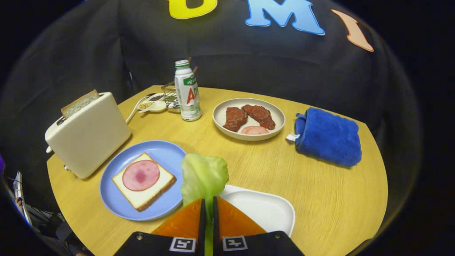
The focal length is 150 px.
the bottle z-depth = 15 inches.
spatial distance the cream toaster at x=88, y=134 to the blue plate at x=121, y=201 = 8 inches.
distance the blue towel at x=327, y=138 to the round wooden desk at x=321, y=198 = 6 inches.
